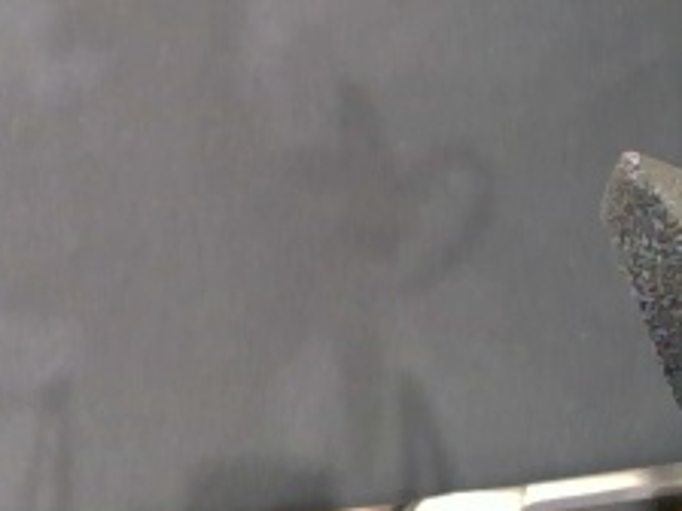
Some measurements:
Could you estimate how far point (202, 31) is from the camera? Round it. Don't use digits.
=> Thirty-one centimetres
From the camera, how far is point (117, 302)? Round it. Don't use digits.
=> Thirty centimetres
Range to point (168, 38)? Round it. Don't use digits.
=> Thirty-one centimetres
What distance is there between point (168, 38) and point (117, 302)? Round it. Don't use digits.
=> Nine centimetres
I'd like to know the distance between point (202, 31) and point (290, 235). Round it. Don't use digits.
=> Seven centimetres
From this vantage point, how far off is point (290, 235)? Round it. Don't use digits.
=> Thirty-one centimetres
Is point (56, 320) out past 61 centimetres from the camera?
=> No
